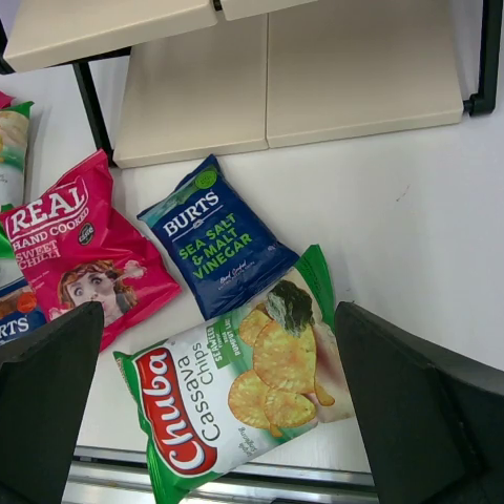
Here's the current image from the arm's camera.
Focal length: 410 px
From the end effector fingertips to the bag at 81,254 it is 44cm.
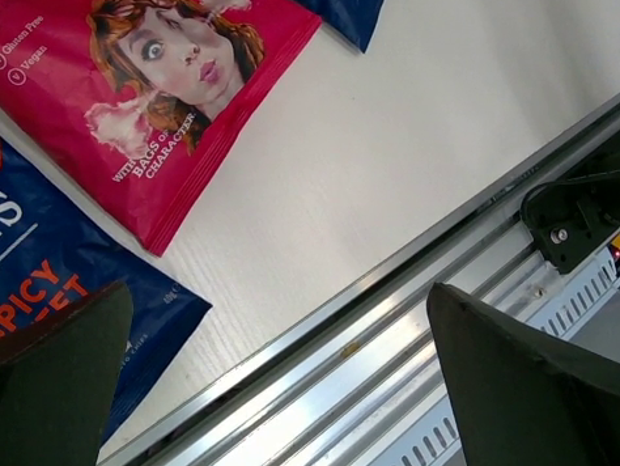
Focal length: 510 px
From the end effector fingertips to the bag at 126,49 it is 19cm.
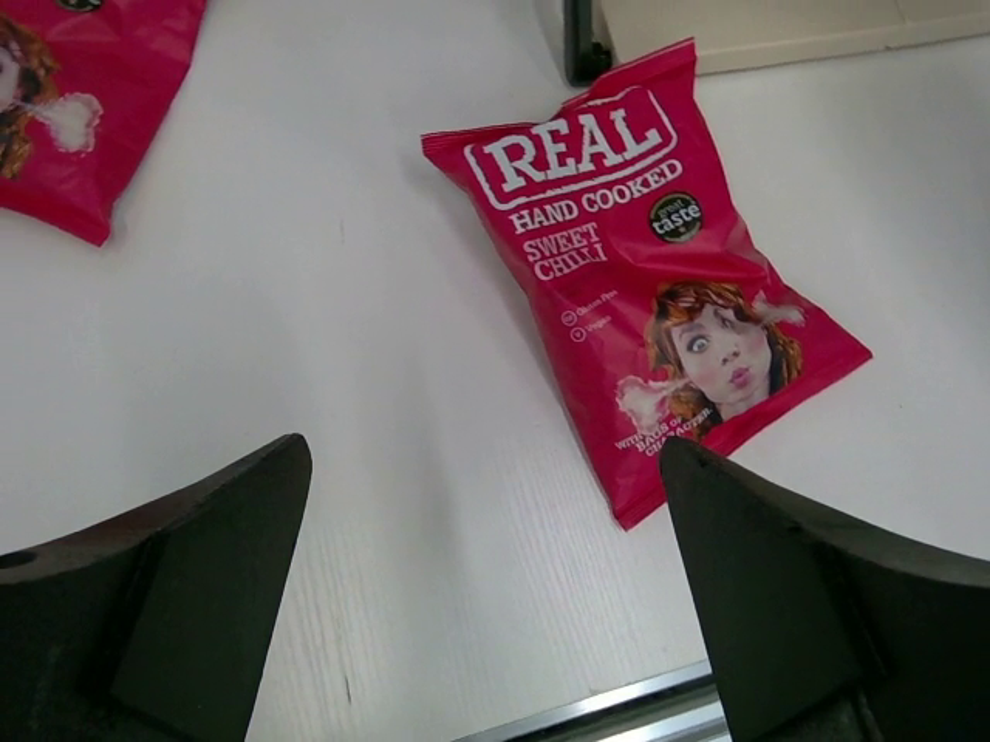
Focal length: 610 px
From the end effector fingertips to the bag at 675,333 it is 23cm.
